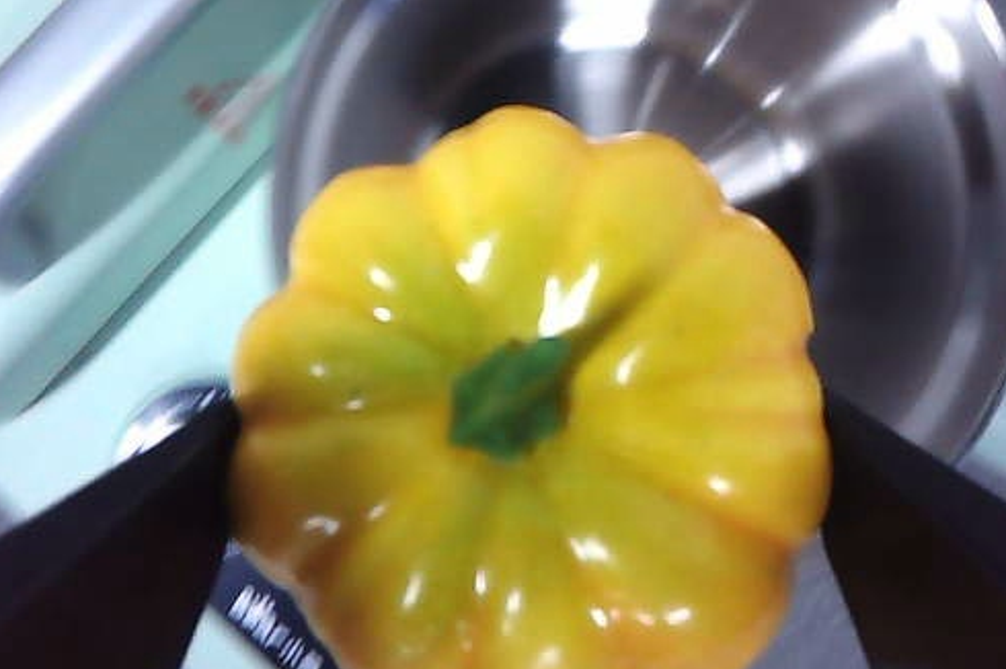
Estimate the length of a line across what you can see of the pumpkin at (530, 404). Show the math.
Actual size ≈ 7.1 cm
Endpoints: (239, 404), (820, 404)
Size in the image = 820 - 239 = 581 px
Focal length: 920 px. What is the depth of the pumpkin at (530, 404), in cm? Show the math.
Depth = focal length · actual size / size in the image = 920 · 7.1 / 581 = 11.2 cm
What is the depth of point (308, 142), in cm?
19.3
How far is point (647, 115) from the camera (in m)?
0.23
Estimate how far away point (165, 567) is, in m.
0.10
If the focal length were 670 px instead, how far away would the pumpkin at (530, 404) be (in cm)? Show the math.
Depth = focal length · actual size / size in the image = 670 · 7.1 / 581 = 8.2 cm
